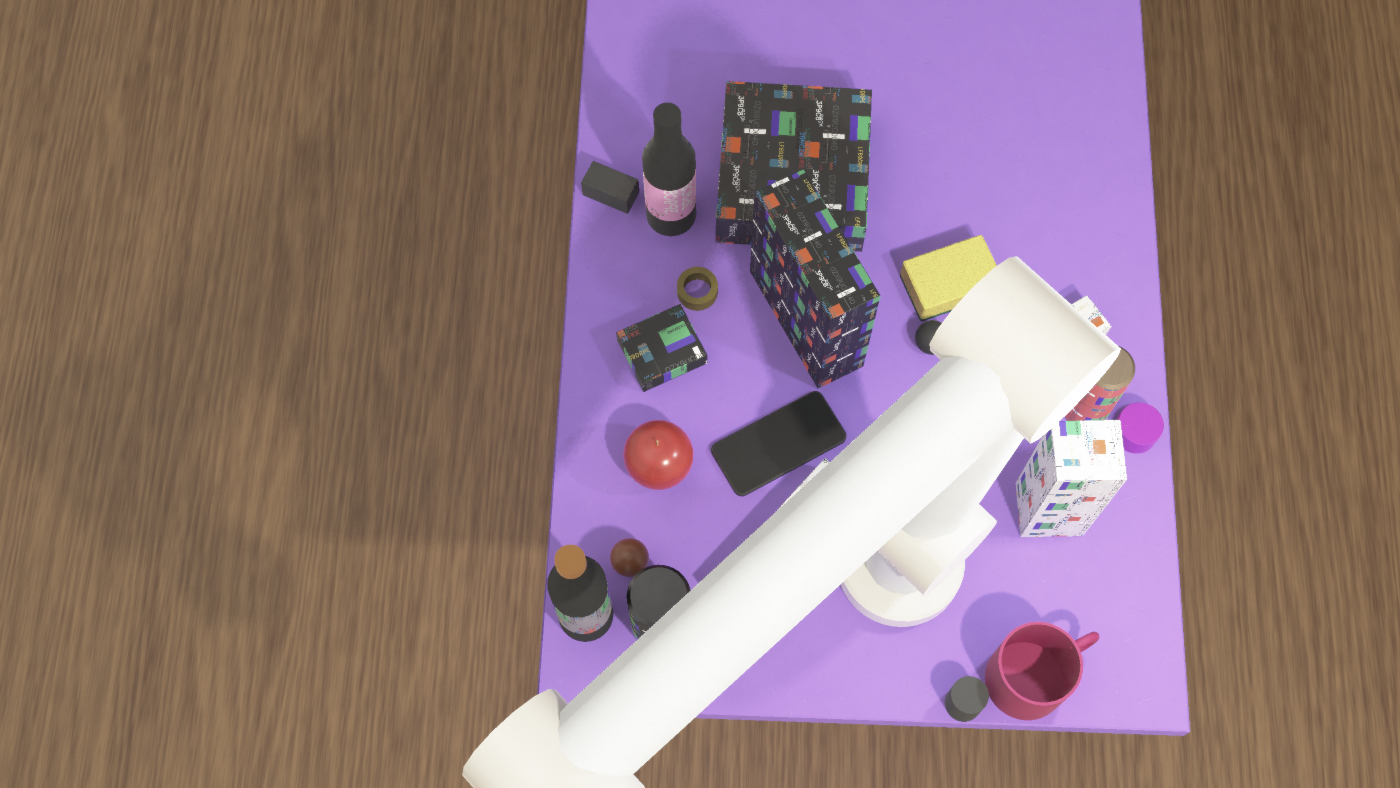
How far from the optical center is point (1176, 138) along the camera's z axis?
10.019 feet

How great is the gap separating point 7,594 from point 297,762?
1.892 feet

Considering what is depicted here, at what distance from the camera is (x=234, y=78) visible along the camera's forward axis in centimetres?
310.4

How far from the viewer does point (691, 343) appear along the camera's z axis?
189.0 centimetres

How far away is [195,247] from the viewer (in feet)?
9.777

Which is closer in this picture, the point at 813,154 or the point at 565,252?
the point at 813,154

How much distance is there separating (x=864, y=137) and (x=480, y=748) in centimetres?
91.3

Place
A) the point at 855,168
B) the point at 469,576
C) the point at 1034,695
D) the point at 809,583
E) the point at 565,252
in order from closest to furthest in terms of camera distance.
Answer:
the point at 809,583, the point at 1034,695, the point at 855,168, the point at 469,576, the point at 565,252

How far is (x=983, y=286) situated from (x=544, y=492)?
1597mm

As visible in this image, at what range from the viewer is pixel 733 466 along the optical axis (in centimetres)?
185.7

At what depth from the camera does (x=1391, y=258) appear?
296.6 cm

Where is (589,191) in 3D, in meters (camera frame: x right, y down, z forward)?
(-0.131, -0.241, 1.969)

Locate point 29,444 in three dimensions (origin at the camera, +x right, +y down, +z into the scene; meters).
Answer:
(-1.153, 0.087, 2.848)

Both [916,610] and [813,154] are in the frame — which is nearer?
[916,610]

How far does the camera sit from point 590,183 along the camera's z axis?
1955 millimetres

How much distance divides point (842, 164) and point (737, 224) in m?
0.142

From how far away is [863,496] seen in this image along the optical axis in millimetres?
1324
